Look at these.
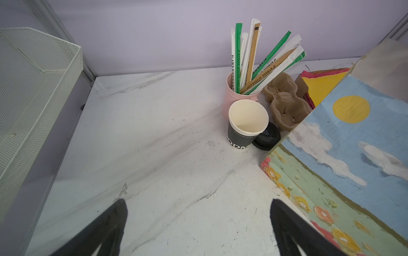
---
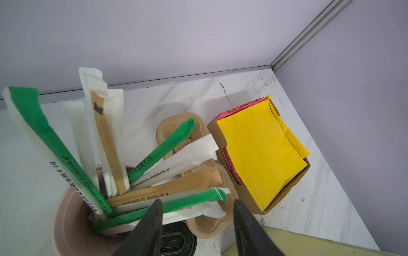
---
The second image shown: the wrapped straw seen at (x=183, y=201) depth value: 124 mm.
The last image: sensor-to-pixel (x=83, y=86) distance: 103 mm.
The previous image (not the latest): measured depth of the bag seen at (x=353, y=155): 170 mm.
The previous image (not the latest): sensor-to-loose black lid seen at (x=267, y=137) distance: 393 mm.
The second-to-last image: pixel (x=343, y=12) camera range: 488 mm.
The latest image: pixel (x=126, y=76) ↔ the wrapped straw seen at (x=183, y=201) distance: 314 mm.
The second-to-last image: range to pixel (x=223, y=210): 322 mm.
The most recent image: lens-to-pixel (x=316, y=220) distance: 388 mm.
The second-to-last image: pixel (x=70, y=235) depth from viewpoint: 304 mm.
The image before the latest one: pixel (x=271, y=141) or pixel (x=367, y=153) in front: Pixel (x=367, y=153).
